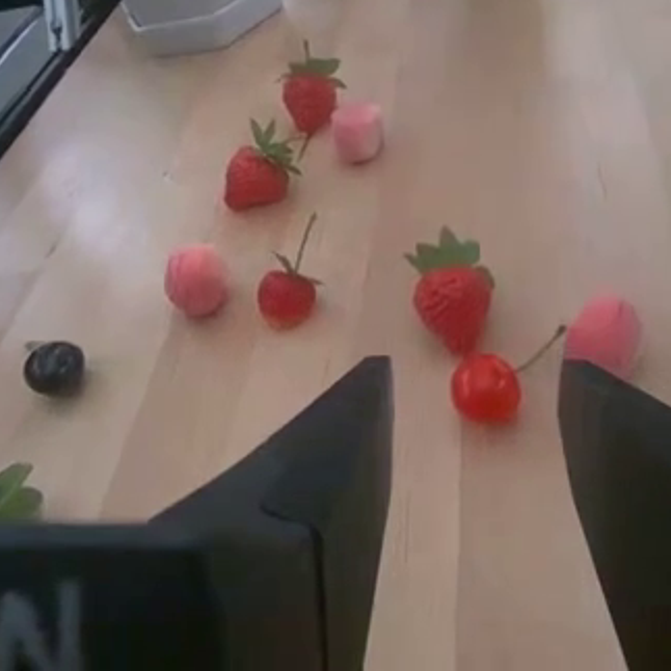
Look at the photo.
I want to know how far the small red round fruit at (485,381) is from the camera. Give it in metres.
0.245 m
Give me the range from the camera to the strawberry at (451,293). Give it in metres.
0.269 m
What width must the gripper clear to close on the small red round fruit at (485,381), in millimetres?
25 mm
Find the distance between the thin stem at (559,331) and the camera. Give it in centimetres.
27.9 cm
